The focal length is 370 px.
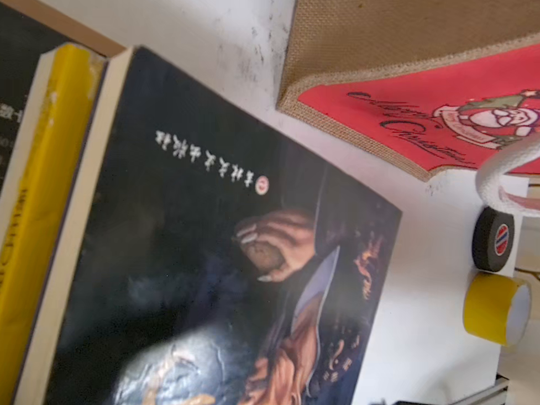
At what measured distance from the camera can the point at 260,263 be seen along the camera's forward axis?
11.6cm

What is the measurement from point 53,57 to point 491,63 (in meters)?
0.23

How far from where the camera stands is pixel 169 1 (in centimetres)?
24.0

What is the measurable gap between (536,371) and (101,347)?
33.77 inches

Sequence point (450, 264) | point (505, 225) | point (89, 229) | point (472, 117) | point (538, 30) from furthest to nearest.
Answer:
point (505, 225)
point (450, 264)
point (472, 117)
point (538, 30)
point (89, 229)

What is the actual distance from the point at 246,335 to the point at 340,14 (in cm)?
26.6

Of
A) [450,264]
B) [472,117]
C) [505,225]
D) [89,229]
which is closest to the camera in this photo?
[89,229]

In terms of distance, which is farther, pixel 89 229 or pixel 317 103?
pixel 317 103

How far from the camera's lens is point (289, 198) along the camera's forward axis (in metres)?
0.12

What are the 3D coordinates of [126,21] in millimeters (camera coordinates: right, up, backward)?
(-90, 106, -219)

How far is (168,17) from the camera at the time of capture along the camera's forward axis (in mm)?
240

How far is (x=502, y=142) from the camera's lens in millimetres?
354

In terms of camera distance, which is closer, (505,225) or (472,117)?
(472,117)

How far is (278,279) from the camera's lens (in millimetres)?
123

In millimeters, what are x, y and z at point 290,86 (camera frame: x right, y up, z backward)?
(13, 85, -307)

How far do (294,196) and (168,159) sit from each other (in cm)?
4.9

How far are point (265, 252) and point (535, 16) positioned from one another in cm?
18.6

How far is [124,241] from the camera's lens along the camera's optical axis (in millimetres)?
81

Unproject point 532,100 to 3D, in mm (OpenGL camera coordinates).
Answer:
(157, 59, -281)

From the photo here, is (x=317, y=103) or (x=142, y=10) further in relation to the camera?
(x=317, y=103)

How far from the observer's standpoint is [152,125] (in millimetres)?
84

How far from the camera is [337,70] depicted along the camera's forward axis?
28.2cm

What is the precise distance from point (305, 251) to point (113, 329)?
7.1 centimetres
